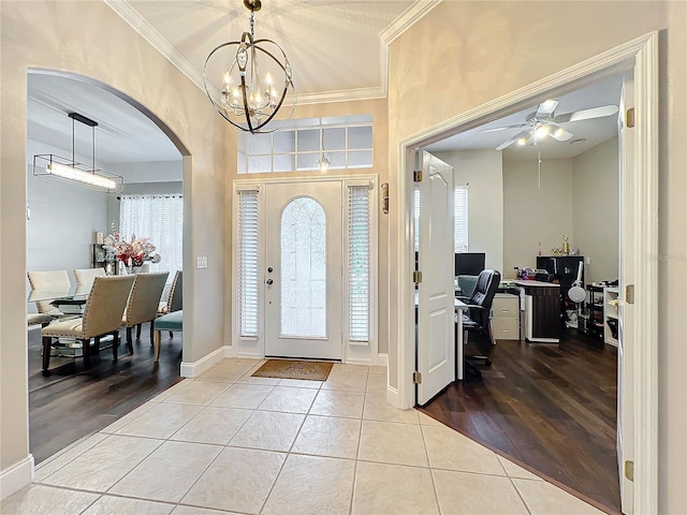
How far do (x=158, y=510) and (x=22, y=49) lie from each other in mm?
2494

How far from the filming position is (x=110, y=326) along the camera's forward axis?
11.2ft

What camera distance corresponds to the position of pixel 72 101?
3561mm

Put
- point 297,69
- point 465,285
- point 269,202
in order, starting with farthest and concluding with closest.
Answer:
point 465,285
point 269,202
point 297,69

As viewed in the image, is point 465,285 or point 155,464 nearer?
point 155,464

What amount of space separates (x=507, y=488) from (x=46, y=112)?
6003 mm

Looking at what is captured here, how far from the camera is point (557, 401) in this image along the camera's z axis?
2.57 meters

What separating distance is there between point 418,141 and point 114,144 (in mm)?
5216

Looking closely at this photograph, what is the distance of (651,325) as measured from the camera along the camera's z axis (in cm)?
123

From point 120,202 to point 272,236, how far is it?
465cm

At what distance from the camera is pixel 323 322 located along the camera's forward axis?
3510 millimetres

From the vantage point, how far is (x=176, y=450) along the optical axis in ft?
6.26

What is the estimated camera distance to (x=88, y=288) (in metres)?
4.48

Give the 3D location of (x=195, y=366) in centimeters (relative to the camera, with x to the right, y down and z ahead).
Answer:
(-150, 111, 308)

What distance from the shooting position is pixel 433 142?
227 centimetres

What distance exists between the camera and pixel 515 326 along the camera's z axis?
4.47 meters

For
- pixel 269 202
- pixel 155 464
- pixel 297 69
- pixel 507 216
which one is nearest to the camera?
pixel 155 464

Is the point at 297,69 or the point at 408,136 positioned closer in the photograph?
the point at 408,136

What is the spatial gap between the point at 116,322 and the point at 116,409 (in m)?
1.42

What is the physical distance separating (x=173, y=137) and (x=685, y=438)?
3809 millimetres

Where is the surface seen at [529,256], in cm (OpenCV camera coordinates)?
(344, -1, 558)

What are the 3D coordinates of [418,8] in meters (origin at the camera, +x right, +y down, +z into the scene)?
(0.54, -1.81, 2.19)

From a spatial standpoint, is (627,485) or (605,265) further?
(605,265)
